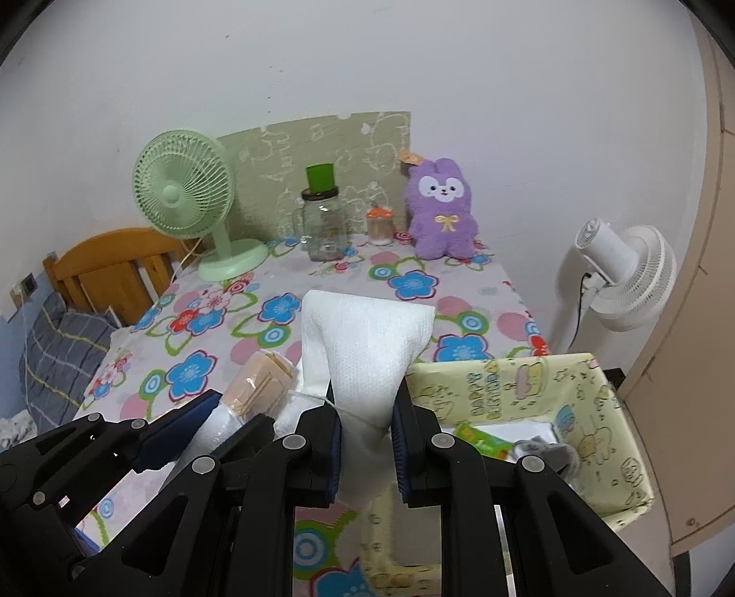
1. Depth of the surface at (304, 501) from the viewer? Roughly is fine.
6 cm.
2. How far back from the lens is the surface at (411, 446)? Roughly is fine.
7 cm.
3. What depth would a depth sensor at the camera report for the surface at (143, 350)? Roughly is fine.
39 cm.
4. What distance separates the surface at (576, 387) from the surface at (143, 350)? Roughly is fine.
60 cm.
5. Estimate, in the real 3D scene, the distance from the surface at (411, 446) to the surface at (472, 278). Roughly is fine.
46 cm.
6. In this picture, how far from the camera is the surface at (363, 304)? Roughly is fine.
12 cm.
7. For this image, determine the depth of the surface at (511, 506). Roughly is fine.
6 cm.
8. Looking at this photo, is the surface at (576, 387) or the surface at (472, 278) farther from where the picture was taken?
The surface at (472, 278).
